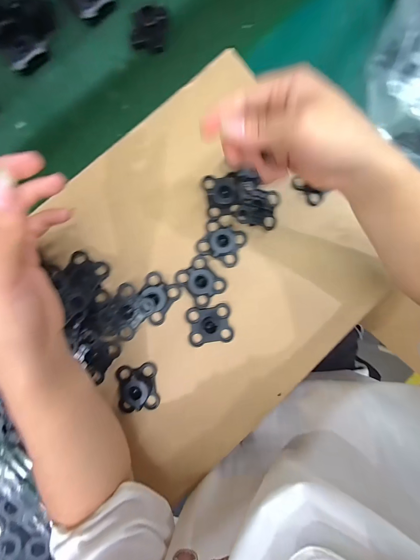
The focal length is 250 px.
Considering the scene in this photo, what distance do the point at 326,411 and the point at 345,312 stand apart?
0.418 ft

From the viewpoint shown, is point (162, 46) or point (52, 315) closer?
point (52, 315)

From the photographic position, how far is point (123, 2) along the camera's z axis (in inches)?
13.65

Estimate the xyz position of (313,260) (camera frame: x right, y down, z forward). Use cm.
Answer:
(14.2, -2.6, 33.7)

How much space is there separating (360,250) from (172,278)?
0.835ft

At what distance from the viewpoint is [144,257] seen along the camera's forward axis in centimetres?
33.4

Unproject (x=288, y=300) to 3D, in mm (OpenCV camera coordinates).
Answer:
(107, 28, 339)

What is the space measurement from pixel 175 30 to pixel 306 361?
0.501m

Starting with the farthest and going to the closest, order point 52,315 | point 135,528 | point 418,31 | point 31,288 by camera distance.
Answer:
point 418,31, point 135,528, point 52,315, point 31,288

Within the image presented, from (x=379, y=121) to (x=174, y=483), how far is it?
0.563 meters

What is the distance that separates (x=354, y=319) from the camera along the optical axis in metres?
0.336

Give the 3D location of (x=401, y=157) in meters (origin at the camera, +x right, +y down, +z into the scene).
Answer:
(0.144, -0.092, 0.186)

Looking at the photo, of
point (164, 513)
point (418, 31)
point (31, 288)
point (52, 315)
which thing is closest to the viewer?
point (31, 288)

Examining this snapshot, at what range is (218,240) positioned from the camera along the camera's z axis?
0.315 m

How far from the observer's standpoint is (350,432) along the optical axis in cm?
24.3

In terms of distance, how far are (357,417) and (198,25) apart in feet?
1.794

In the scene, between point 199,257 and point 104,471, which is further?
point 199,257

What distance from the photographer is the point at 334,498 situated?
0.181 m

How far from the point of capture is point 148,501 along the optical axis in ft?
0.901

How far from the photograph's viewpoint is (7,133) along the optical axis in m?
0.331

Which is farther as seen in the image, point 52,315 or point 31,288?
point 52,315

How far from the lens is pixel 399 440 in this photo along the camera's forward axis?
0.200 meters

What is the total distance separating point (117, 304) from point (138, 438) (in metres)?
0.181
